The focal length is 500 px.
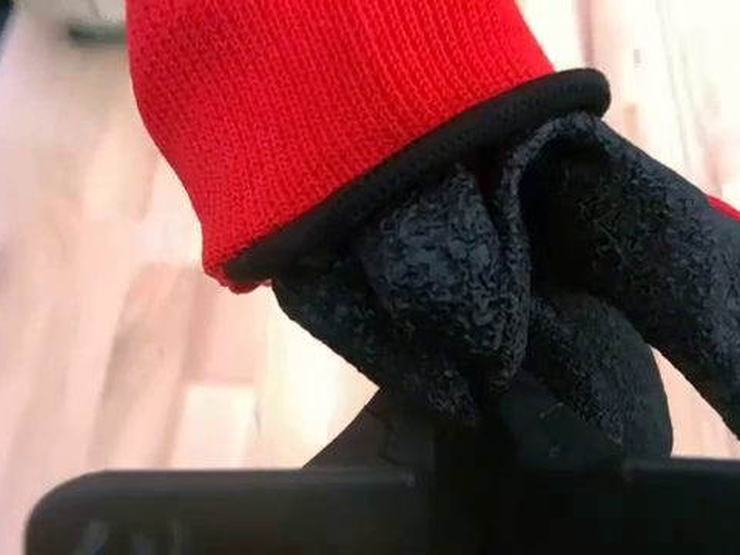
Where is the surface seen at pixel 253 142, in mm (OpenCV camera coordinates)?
(-19, -22, 83)

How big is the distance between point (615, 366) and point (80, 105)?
0.423m

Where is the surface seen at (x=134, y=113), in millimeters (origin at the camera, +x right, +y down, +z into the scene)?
(-177, -124, 386)

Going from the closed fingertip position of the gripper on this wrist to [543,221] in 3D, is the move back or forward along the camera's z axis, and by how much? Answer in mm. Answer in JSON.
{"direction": "back", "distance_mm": 21}

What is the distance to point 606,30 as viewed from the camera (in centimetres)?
40.7

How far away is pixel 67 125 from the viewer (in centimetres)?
38.3

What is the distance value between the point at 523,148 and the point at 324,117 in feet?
0.103

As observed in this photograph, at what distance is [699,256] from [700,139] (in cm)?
36.0

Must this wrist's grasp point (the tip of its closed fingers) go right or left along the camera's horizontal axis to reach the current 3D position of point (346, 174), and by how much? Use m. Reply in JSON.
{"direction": "left", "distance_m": 0.020}

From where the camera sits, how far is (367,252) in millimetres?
78

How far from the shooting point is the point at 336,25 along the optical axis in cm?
7.8

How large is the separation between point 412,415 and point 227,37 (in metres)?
0.066

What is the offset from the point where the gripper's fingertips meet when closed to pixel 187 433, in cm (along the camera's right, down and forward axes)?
(-12.4, 7.3, 19.1)

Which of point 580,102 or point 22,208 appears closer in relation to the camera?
point 580,102

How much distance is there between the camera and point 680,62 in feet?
1.291

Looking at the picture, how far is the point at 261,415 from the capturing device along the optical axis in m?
0.302

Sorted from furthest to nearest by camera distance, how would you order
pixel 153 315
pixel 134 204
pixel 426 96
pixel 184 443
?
pixel 134 204, pixel 153 315, pixel 184 443, pixel 426 96

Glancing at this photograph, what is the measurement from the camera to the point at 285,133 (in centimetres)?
8.2

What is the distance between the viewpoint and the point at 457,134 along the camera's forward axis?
7.4 cm

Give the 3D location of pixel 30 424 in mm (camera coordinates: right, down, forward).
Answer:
(-202, 88, 304)

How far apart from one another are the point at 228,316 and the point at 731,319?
0.286m

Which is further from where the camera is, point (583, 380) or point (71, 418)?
point (71, 418)

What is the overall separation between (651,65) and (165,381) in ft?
1.422

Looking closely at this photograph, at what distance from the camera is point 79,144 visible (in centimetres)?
37.6

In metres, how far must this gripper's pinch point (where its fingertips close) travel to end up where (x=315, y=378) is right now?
0.212

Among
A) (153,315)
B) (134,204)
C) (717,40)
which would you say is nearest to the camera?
(153,315)

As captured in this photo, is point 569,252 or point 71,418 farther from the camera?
point 71,418
